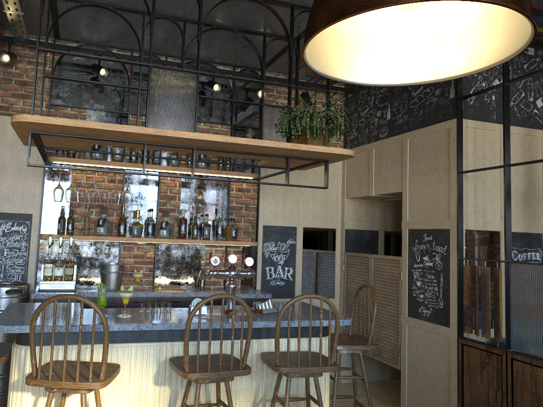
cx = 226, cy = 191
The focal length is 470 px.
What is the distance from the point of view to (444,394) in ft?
11.9

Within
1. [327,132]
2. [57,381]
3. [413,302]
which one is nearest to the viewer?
[57,381]

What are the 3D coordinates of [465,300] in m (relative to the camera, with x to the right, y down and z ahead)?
(1.80, 0.82, 3.51)

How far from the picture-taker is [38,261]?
14.0 feet

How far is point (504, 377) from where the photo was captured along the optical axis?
315 cm

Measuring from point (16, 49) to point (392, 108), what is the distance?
11.8 feet

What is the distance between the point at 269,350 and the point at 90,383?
128cm

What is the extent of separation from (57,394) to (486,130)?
145 inches

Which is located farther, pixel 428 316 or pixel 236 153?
pixel 428 316

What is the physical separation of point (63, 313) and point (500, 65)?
3.92 metres

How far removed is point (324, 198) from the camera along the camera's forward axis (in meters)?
5.20

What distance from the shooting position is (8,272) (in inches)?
164

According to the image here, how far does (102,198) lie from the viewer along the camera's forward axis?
3072 millimetres

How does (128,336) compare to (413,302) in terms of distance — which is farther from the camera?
(413,302)

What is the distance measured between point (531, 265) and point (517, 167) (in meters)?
1.15

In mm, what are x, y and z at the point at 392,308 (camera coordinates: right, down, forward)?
(1527, 1080, 4302)

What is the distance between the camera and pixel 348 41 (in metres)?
0.96

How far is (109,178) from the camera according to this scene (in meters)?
4.51

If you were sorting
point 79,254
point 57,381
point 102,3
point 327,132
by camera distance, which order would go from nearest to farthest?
1. point 57,381
2. point 327,132
3. point 102,3
4. point 79,254

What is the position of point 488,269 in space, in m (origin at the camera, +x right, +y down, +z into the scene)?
(1.88, 0.56, 3.35)

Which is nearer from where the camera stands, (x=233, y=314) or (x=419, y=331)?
(x=233, y=314)

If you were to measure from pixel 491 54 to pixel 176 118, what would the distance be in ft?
8.46

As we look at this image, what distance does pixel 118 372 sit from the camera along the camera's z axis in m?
2.61
